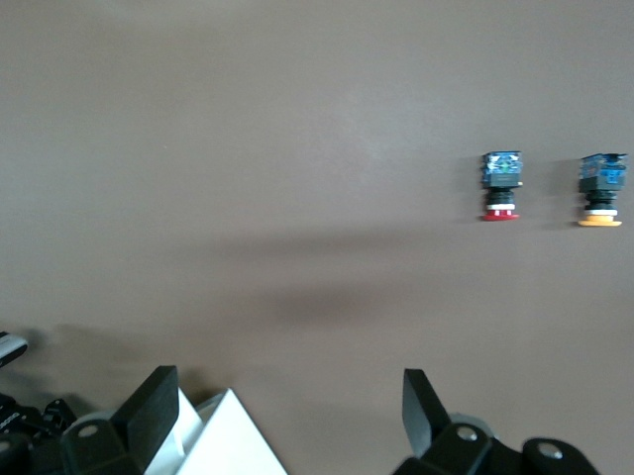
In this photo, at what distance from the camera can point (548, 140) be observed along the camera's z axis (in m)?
0.447

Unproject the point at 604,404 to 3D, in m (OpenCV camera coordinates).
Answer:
(0.365, 0.211, 0.486)

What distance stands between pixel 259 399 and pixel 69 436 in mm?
457

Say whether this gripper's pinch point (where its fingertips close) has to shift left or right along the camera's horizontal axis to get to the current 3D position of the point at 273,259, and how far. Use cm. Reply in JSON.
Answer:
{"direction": "left", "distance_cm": 4.8}

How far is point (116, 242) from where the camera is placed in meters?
0.515

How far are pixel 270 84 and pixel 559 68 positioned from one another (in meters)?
0.336

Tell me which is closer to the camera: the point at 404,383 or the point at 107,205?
the point at 404,383

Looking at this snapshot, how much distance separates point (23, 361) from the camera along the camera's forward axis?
55.5 centimetres

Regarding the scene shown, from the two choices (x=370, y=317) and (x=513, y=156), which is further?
(x=370, y=317)

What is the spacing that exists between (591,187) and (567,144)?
0.058 metres

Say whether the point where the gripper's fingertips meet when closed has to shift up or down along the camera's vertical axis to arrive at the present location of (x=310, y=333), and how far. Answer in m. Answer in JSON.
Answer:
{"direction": "down", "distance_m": 0.066}

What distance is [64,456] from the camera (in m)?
0.098

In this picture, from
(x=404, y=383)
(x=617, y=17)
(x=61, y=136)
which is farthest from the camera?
(x=61, y=136)

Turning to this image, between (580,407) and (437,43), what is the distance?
1.607ft

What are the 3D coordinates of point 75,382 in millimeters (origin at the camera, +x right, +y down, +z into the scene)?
(-355, 209, 552)

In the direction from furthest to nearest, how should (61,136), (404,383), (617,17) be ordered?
(61,136) → (617,17) → (404,383)

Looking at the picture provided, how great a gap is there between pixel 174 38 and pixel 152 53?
0.116ft

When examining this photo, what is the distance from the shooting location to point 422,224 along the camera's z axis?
0.475m

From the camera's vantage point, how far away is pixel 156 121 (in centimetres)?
48.6

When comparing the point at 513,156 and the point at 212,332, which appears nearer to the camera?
the point at 513,156

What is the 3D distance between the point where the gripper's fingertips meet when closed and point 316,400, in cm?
39.2

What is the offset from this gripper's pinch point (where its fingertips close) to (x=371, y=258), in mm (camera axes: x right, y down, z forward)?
(77, -35, 323)

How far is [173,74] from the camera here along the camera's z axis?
18.73 inches

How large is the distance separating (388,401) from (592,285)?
0.966ft

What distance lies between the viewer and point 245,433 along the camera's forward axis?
0.494 m

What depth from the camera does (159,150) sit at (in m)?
0.492

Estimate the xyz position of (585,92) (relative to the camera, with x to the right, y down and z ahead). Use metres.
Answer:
(0.306, -0.169, 0.436)
